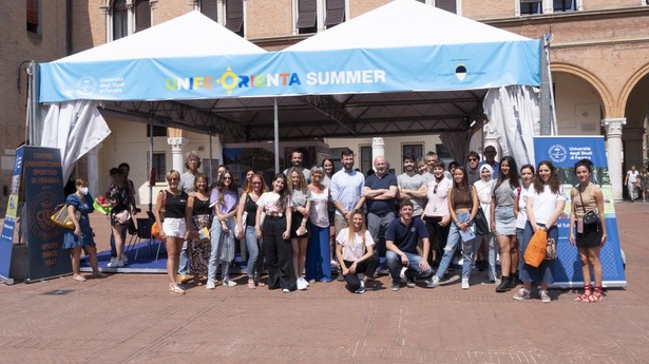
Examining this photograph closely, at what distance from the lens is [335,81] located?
7.72 m

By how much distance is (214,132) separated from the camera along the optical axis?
45.5ft

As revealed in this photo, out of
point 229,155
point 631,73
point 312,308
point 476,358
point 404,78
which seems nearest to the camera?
point 476,358

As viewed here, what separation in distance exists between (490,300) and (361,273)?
165 centimetres

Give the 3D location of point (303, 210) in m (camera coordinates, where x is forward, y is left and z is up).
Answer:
(7.41, 0.28, -0.38)

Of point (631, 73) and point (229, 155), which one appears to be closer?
point (229, 155)

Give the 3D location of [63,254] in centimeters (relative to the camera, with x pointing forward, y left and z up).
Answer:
(854, 399, -111)

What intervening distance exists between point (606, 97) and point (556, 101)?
320cm

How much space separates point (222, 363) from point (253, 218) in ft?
10.1

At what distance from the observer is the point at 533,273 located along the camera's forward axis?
21.6 feet

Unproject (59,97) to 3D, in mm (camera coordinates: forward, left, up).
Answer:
(8330, 3957, 1261)

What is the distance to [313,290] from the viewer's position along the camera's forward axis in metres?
7.37

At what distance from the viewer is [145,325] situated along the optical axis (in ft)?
19.3

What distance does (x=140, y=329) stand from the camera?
225 inches

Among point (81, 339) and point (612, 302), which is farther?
point (612, 302)

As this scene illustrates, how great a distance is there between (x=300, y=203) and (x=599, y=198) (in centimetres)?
363

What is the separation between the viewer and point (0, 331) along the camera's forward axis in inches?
225

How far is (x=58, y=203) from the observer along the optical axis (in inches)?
331

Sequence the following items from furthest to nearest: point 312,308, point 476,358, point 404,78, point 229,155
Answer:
1. point 229,155
2. point 404,78
3. point 312,308
4. point 476,358

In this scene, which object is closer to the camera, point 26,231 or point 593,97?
point 26,231

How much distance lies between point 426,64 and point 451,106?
19.7 ft

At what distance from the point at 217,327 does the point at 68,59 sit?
5.18 meters

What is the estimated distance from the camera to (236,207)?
7.68m
